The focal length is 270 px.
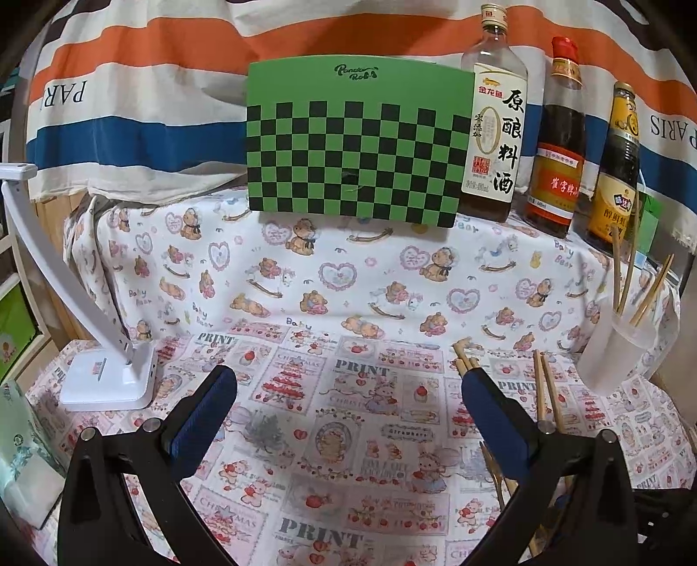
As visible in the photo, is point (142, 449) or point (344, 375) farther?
point (344, 375)

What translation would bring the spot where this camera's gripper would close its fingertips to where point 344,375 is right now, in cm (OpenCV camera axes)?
(-0.2, 4.7, 11.7)

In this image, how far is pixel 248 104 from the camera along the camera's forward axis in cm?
16.1

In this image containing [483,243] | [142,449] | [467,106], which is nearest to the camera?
[142,449]

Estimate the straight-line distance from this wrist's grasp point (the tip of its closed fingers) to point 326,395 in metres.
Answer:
0.113

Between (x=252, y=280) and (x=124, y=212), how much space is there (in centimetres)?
21.1

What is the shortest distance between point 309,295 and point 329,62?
218 millimetres

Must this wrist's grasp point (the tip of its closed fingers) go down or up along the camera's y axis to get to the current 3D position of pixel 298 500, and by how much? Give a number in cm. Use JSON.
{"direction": "down", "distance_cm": 10.8}

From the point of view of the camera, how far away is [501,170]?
0.690 feet

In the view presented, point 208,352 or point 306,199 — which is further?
point 208,352

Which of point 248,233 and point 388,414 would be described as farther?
point 248,233

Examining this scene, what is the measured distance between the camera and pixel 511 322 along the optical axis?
0.868 feet

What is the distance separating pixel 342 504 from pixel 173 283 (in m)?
0.311

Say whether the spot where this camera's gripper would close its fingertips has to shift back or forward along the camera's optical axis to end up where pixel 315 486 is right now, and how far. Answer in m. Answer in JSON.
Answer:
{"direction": "forward", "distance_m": 0.020}

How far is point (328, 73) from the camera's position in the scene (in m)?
0.145

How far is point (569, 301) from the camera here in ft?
0.789

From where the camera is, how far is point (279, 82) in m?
0.150

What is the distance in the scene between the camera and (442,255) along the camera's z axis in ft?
0.777

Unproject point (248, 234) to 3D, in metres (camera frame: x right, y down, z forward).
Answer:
(-0.095, -0.055, 0.244)

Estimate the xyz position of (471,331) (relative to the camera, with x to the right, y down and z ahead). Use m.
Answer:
(0.141, 0.046, 0.278)

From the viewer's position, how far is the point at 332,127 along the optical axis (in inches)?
6.66

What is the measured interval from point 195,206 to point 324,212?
148 mm

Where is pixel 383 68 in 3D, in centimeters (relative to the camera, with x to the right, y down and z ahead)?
(2.6, -15.6, 13.9)

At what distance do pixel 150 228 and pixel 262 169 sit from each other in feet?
0.602

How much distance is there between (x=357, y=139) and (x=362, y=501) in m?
0.256

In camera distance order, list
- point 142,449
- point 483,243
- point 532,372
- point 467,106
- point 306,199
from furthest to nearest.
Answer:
point 532,372
point 483,243
point 306,199
point 467,106
point 142,449

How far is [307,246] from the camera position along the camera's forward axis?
0.247 m
